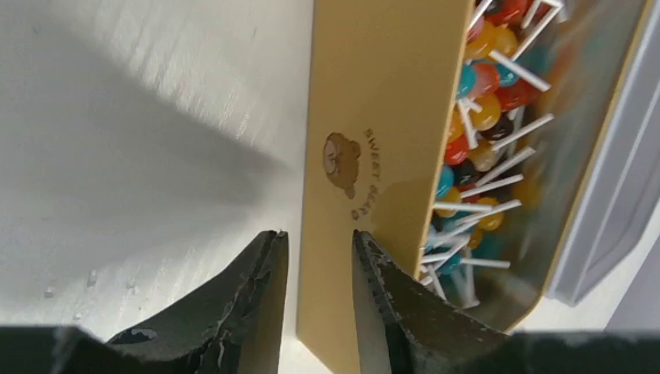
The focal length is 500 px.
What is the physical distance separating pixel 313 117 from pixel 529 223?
13.8 centimetres

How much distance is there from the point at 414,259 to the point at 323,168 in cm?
4.2

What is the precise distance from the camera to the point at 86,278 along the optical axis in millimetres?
130

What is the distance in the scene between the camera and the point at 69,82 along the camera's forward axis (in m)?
0.11

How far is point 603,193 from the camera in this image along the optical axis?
21.1cm

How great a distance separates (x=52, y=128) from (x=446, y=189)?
0.15m

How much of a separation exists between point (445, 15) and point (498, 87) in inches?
4.20

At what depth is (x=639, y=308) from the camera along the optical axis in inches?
32.56

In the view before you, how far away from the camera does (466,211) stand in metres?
0.23

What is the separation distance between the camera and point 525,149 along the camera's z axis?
23.2 cm

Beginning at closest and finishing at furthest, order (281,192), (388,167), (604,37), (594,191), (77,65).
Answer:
(77,65) → (388,167) → (281,192) → (604,37) → (594,191)

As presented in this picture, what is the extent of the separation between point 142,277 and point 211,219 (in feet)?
0.08

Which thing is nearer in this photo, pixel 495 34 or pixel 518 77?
pixel 495 34

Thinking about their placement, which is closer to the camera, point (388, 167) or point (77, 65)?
point (77, 65)

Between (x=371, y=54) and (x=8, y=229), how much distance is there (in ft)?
0.32

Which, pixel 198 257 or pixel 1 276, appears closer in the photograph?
pixel 1 276

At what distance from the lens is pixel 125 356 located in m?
0.04

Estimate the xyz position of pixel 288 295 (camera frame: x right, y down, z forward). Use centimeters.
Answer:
(-1.6, 4.2, 19.5)

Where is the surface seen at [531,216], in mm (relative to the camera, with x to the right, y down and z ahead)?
(97, 14, 240)

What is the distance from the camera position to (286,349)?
20.8cm

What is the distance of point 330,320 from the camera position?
182mm

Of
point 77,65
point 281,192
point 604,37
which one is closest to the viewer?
point 77,65

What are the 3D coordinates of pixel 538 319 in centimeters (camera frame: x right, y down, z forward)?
(19.4, 12.4, 46.6)
